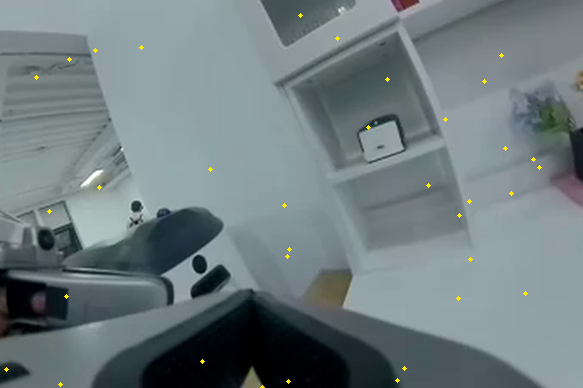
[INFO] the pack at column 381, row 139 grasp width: 90 millimeters
